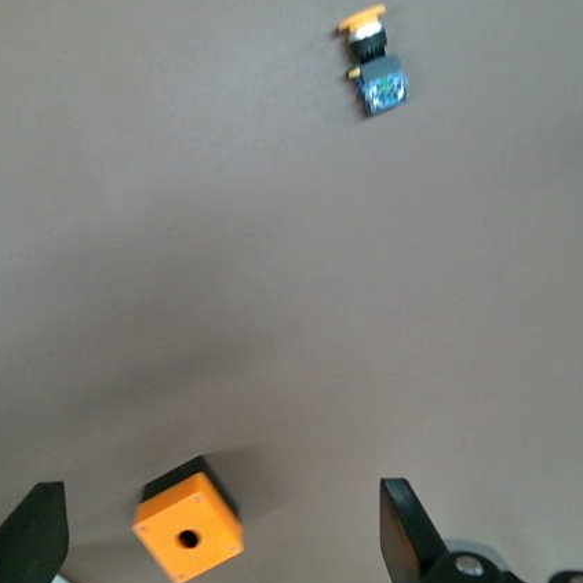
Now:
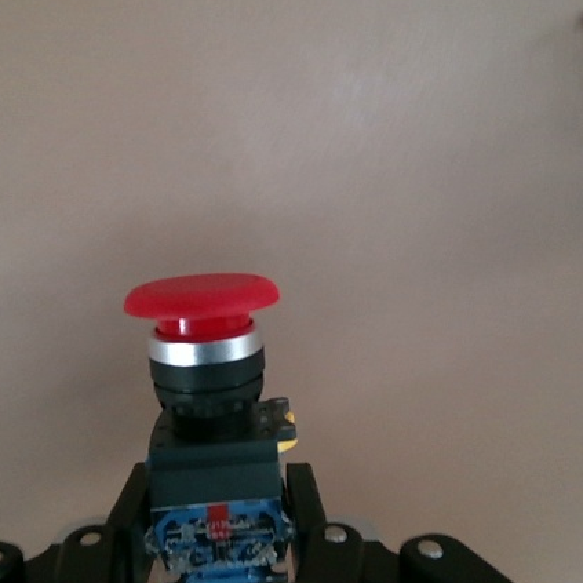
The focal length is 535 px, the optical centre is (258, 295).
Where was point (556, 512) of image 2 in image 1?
[344, 403]
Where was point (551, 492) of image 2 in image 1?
[339, 388]
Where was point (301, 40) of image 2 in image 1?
[125, 49]
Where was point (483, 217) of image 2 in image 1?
[270, 180]
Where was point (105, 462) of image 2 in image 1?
out of view
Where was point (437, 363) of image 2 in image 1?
[245, 290]
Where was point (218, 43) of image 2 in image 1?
[64, 51]
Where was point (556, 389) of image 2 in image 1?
[336, 310]
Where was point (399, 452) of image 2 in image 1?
[221, 359]
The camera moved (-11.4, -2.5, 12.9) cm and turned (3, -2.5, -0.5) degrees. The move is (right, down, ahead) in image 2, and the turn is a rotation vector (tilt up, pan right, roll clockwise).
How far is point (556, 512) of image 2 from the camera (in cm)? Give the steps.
In image 1: (344, 403)
Lens distortion: small
Corrected for the turn = (344, 403) rotated by (-3, 2.5, 0.5) degrees = (368, 434)
Disparity in x = 368 - 556 = -188 px
Pixels from centre = 368 - 258 = 110 px
Depth = (focal length · move right - pixels from centre · move ahead) / disparity = (535 · (-11.4) - 110 · 12.9) / (-188) = (-6099 - 1419) / (-188) = -7518 / (-188) = 40.0 cm
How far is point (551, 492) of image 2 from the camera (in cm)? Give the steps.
In image 1: (339, 388)
Lens distortion: small
Corrected for the turn = (339, 388) rotated by (-3, 2.5, 0.5) degrees = (363, 419)
Disparity in x = 363 - 551 = -188 px
Pixels from centre = 363 - 258 = 105 px
Depth = (focal length · move right - pixels from centre · move ahead) / disparity = (535 · (-11.4) - 105 · 12.9) / (-188) = (-6099 - 1354.5) / (-188) = -7453.5 / (-188) = 39.6 cm
